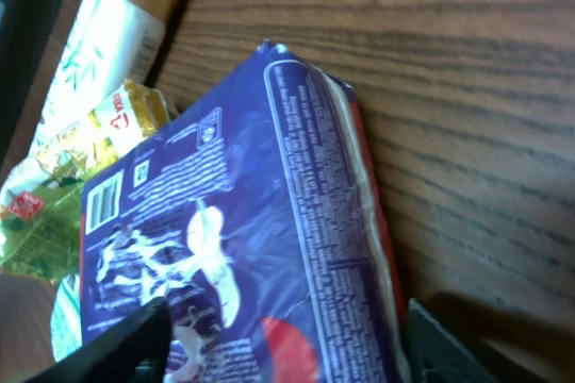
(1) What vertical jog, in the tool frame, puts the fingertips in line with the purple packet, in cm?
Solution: up: 3.3cm
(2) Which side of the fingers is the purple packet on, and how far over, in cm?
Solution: left: 0.9cm
